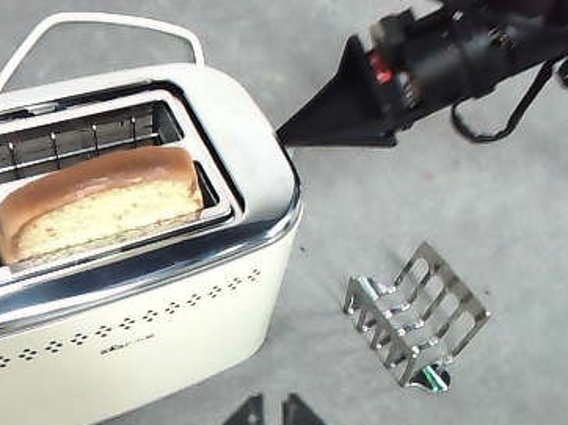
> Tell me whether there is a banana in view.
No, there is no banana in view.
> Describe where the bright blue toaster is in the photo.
The toaster on the left side of the photo is cream-white with a shiny metal trim, not bright blue.
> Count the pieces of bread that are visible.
One piece.
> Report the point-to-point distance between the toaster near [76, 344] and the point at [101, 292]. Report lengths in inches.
1.6 inches.
